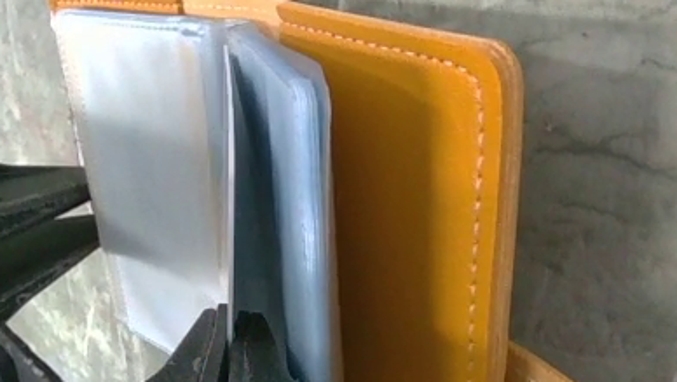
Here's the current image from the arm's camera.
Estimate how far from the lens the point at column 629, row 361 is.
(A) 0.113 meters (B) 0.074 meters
A
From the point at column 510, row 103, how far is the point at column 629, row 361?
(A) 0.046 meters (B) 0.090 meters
A
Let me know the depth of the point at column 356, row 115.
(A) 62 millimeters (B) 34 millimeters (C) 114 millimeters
C
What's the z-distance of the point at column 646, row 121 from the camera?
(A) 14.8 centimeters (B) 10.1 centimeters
B
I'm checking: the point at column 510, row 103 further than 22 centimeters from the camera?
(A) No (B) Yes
A
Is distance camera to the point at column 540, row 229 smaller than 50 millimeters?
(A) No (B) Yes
A
